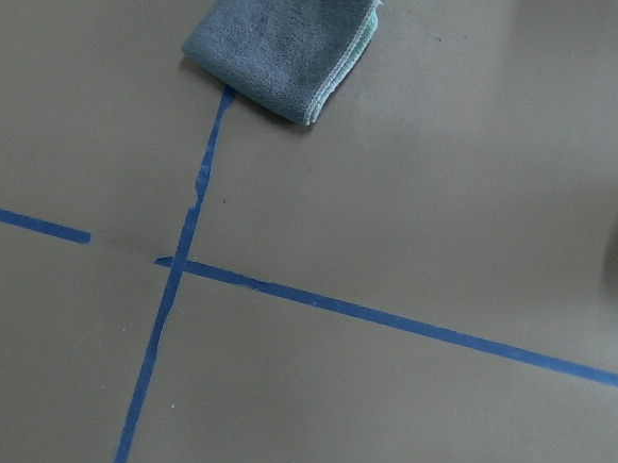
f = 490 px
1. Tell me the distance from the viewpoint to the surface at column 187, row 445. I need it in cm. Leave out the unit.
38.5
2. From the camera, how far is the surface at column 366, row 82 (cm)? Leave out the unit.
40.5
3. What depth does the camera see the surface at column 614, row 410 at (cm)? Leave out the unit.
38.9
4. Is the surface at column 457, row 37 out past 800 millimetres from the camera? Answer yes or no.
no
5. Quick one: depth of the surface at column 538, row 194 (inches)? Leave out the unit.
15.8
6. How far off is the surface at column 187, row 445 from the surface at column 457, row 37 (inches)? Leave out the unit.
15.6
